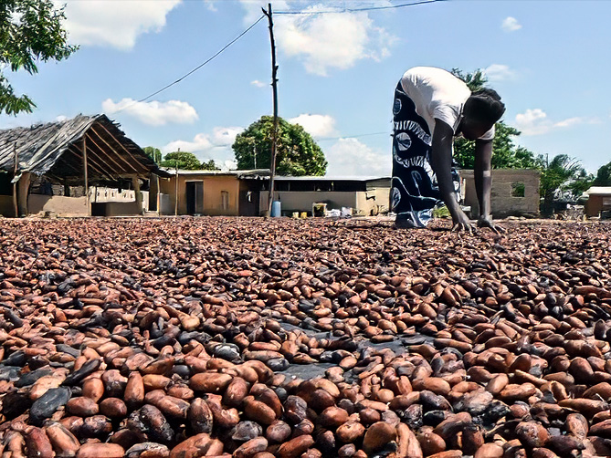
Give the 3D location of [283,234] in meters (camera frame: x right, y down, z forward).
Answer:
(-0.20, 0.05, 5.07)

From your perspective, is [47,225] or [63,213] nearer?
[47,225]

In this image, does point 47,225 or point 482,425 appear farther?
point 47,225

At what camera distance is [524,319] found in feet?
7.45

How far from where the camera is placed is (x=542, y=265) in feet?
11.0

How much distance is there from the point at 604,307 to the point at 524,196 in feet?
45.7

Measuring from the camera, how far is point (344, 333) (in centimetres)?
216

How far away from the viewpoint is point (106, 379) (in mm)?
1540

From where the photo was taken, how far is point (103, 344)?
1.94 meters

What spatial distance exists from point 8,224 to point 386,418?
23.6 ft

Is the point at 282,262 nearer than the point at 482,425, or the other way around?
the point at 482,425

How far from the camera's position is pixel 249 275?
10.2ft

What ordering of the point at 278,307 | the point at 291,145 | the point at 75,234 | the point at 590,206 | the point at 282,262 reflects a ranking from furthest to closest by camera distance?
the point at 291,145, the point at 590,206, the point at 75,234, the point at 282,262, the point at 278,307

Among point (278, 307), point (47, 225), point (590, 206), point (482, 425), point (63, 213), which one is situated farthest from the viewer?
point (590, 206)

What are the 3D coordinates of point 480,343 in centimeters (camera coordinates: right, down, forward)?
(63, 41, 202)

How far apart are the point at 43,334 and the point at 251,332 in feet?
2.57

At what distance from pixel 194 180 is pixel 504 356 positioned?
21658mm

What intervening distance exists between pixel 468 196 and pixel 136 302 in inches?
593

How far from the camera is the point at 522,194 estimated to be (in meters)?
17.1

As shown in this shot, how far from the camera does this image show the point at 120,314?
2.27 meters

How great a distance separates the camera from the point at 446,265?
3243 mm

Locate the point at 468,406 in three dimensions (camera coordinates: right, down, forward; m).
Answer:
(0.42, 0.46, 1.46)

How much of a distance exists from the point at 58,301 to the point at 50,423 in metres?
1.28
